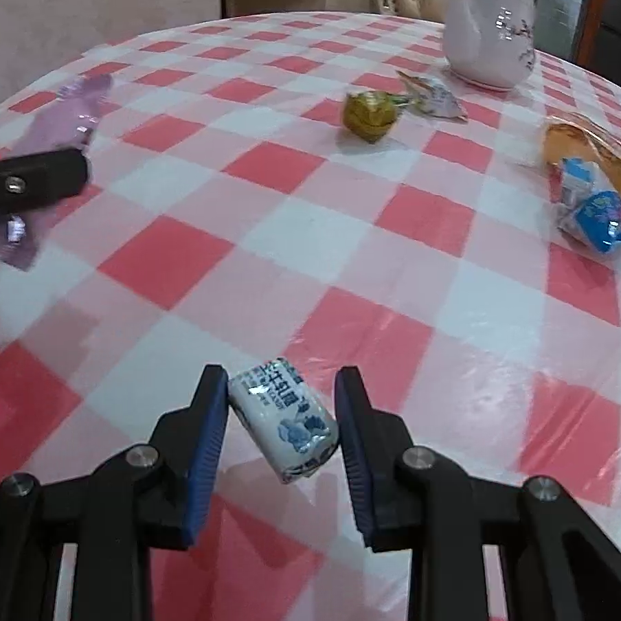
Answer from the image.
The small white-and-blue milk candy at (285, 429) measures 2.3 cm across.
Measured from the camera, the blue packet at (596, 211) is 22.3 cm away.
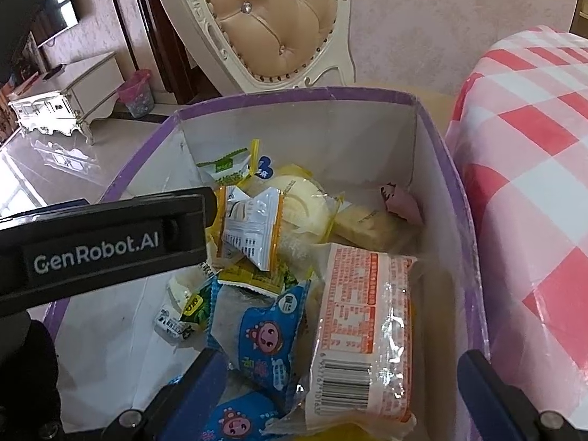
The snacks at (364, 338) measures 5.0 cm across.
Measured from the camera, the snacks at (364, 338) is 16.5 cm away.
